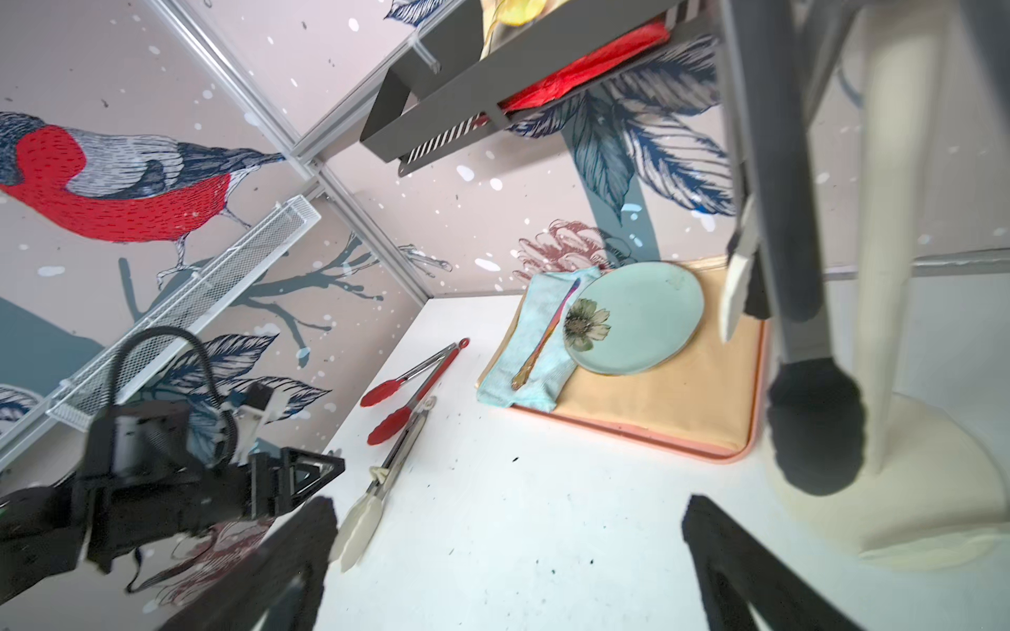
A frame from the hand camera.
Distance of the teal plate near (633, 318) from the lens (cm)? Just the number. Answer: 51.2
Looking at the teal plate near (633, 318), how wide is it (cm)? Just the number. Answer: 19.5
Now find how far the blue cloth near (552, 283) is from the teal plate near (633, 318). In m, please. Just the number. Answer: 0.183
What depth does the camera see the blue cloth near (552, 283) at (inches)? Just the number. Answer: 25.8
